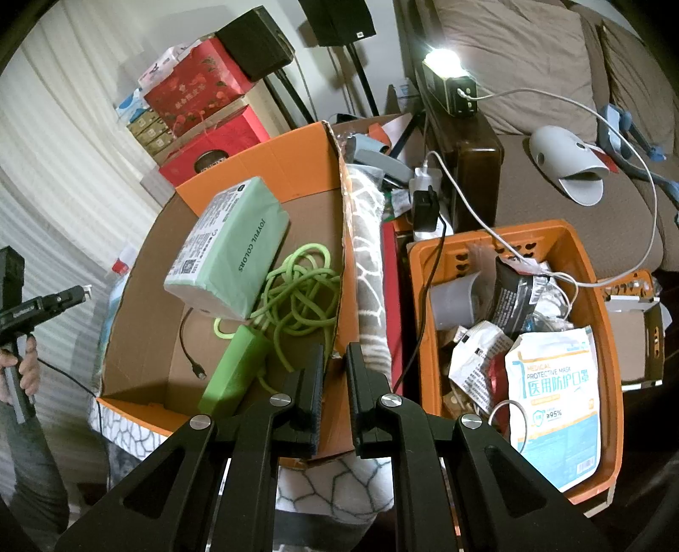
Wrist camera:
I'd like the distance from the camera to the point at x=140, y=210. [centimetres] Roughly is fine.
59 cm
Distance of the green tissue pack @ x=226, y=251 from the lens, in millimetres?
211 mm
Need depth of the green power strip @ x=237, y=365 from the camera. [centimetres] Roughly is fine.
20 cm
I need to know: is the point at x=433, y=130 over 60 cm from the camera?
No
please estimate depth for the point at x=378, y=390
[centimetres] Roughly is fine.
9 cm
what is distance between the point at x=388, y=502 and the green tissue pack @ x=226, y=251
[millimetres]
242 mm
